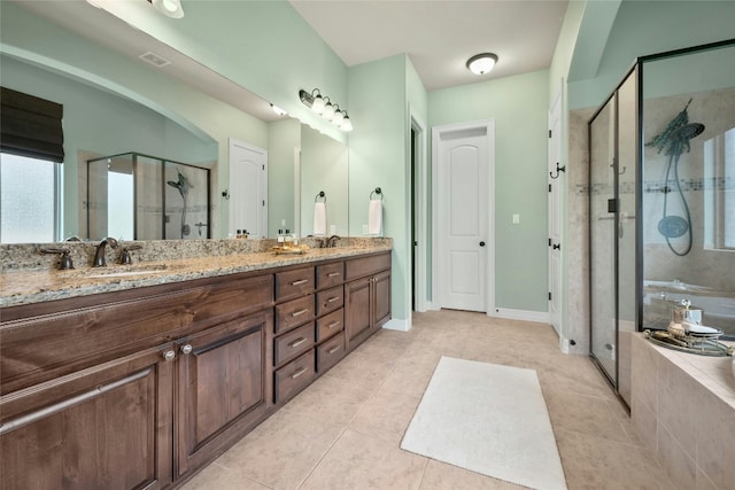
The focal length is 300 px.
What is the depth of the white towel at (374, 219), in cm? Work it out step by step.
Edge pixels: (375, 199), (375, 236)
Real span ≈ 38.3 cm
Span in the image = 236 - 199 = 37 px
Depth = focal length × real span / span in the image = 300 × 38.3 / 37 = 310.5 cm
